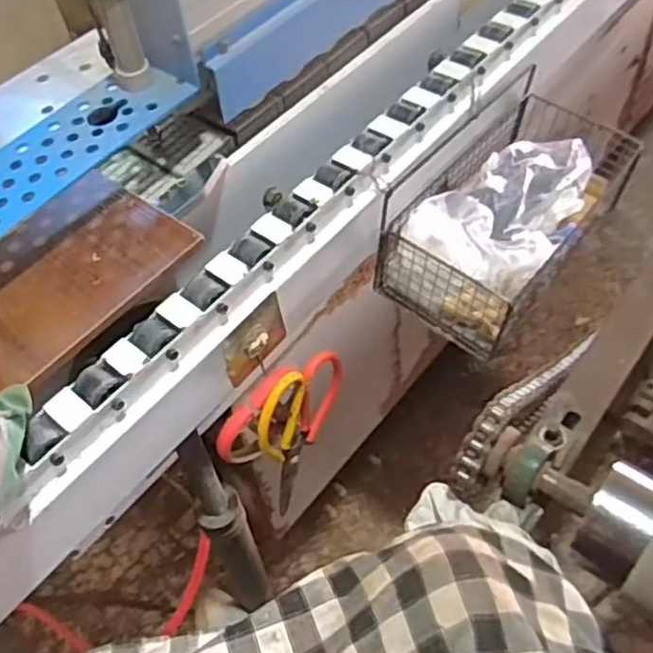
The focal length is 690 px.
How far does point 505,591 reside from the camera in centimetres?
53.0

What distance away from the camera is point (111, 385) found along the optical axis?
458 mm

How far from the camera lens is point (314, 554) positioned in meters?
1.31

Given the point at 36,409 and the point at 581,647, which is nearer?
the point at 36,409

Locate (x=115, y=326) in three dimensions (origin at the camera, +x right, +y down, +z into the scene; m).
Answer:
(-0.148, 0.000, 0.484)

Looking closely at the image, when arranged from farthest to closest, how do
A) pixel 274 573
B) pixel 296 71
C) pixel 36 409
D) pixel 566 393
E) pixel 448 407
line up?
pixel 448 407 > pixel 274 573 > pixel 566 393 > pixel 296 71 > pixel 36 409

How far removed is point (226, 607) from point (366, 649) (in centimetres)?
44.1

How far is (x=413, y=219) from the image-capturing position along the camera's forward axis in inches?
25.17

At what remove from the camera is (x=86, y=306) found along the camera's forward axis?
484 millimetres

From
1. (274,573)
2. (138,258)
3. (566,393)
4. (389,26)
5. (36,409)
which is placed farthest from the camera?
(274,573)

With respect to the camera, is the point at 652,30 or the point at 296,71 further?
the point at 652,30

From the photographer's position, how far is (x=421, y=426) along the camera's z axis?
146.6 cm

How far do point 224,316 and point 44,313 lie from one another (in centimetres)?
12.7

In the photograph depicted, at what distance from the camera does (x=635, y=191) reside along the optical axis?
78.55 inches

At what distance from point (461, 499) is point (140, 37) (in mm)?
530

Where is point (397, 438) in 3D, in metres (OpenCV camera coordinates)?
(0.146, 0.228, 1.450)

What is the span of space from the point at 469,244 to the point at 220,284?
25.5 centimetres

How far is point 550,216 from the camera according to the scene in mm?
687

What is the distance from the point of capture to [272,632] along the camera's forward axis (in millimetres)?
548

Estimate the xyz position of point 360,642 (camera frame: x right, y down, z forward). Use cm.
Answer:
(2.5, 23.3, 52.8)

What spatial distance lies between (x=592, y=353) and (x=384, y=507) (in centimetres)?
72.2

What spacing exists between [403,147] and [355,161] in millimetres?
62
